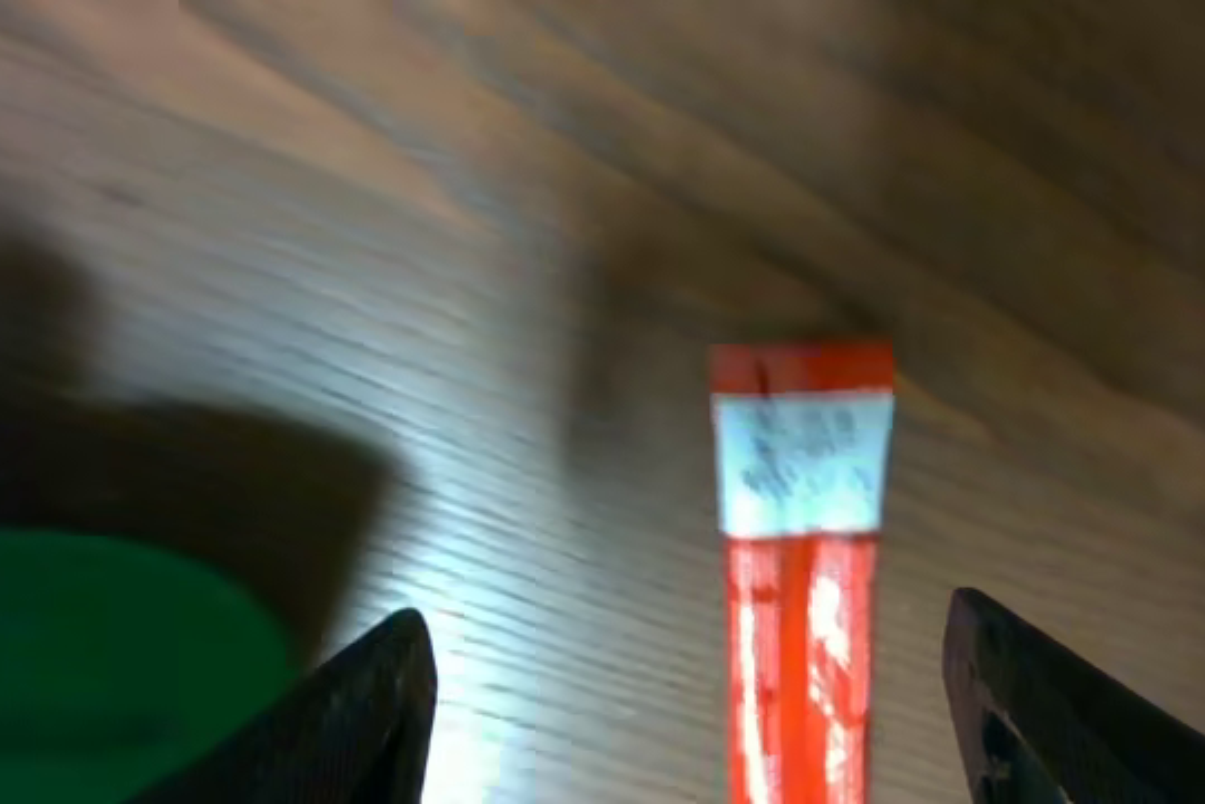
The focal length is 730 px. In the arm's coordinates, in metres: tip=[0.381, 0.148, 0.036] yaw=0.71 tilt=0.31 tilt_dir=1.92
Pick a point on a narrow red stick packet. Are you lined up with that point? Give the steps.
Narrow red stick packet: at (802, 492)
Where the gripper would land: (645, 547)
Offset right in the image ≈ 0.028 m
Offset up in the image ≈ 0.013 m
Image right, in the arm's axes = (cos(yaw), sin(yaw)) = (cos(0.71), sin(0.71)) = (0.758, 0.652)
Image up, in the arm's axes = (-sin(yaw), cos(yaw)) = (-0.652, 0.758)
Move = offset right * image right + offset up * image up = 0.028 * (0.758, 0.652) + 0.013 * (-0.652, 0.758) = (0.013, 0.028) m
Target = tip + move = (0.381, 0.148) + (0.013, 0.028) = (0.394, 0.176) m
Length of the move = sqrt(0.013^2 + 0.028^2) = 0.031 m
Lined up (within 0.02 m)? 0.031 >= 0.02, so no
